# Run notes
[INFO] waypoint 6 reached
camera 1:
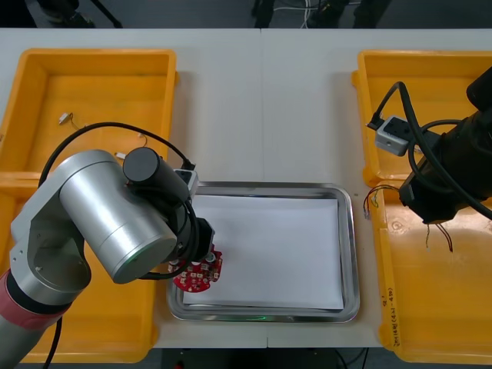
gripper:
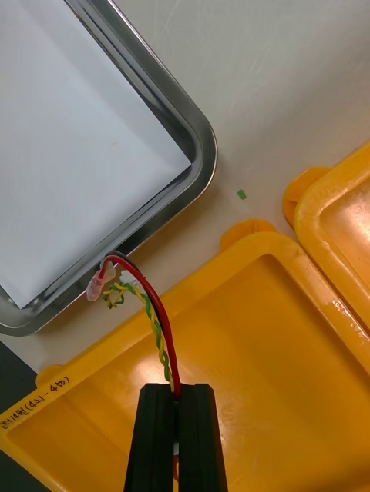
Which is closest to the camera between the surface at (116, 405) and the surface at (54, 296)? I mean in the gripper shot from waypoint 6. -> Should be the surface at (54, 296).
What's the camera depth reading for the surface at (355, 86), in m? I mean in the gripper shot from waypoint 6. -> It's about 0.212 m away.
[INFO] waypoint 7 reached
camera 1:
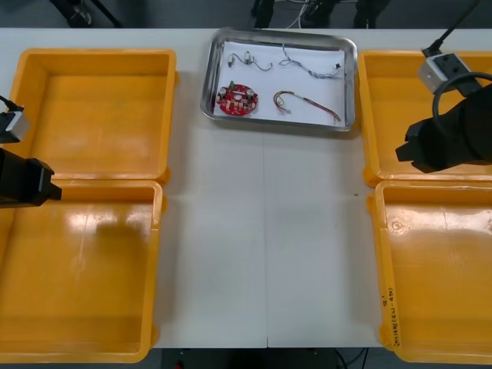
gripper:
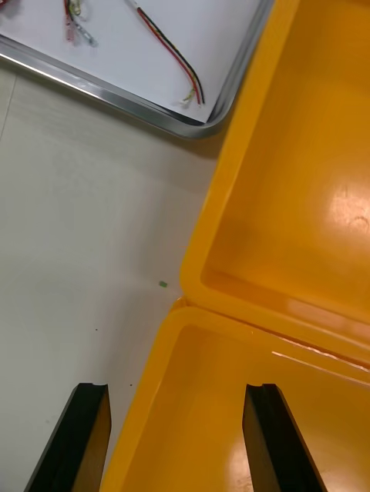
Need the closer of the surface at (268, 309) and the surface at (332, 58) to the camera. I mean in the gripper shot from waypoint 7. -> The surface at (268, 309), it seems.
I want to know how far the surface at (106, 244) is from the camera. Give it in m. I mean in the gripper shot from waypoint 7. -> Approximately 0.296 m.
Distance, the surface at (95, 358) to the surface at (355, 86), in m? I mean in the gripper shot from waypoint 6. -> Around 0.272 m, point to point.
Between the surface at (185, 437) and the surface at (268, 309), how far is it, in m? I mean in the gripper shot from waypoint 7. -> About 0.180 m apart.
